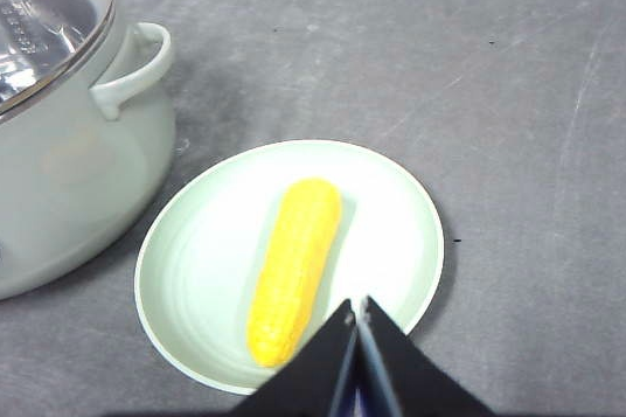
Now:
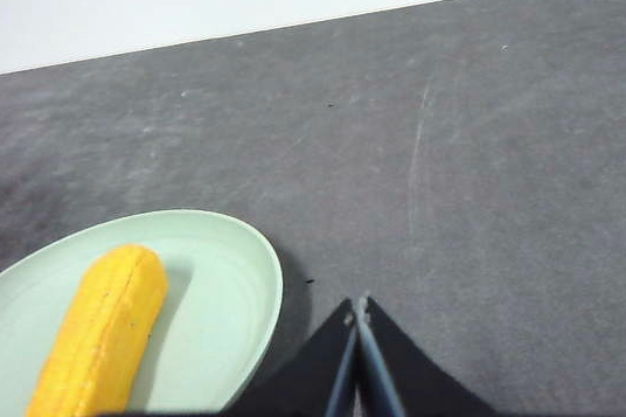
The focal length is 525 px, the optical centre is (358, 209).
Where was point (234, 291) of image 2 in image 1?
[394, 234]
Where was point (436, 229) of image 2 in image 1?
[578, 218]
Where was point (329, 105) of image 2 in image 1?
[491, 42]
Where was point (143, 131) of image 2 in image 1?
[307, 28]
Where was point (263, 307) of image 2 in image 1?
[420, 259]
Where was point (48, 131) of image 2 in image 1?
[218, 5]
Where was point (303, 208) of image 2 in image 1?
[456, 161]
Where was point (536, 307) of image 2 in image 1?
out of view
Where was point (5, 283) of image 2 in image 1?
[210, 179]
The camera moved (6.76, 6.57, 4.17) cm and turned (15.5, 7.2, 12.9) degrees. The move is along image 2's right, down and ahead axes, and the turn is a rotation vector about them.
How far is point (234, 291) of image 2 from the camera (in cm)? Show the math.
Same point in image 1: (394, 234)
Lens distortion: small
With the camera's turn undone = (394, 234) rotated by (-15.5, -7.2, -12.9) degrees = (350, 379)
Disparity in x = 350 - 234 = 116 px
Pixels from centre = 350 - 358 = -8 px
Depth = (focal length * move right - pixels from centre * move ahead) / disparity = (525 * 6.76 - (-8) * 4.17) / 116 = (3549 - (-33.36)) / 116 = 3582.36 / 116 = 30.9 cm
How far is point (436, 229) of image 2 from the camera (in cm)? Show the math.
Same point in image 1: (578, 218)
Lens distortion: small
With the camera's turn undone = (578, 218) rotated by (-15.5, -7.2, -12.9) degrees = (522, 317)
Disparity in y = 317 - 229 = 88 px
Pixels from centre = 317 - 209 = 108 px
Depth = (focal length * move down - pixels from centre * move ahead) / disparity = (525 * 6.57 - 108 * 4.17) / 88 = (3449.25 - 450.36) / 88 = 2998.89 / 88 = 34.1 cm
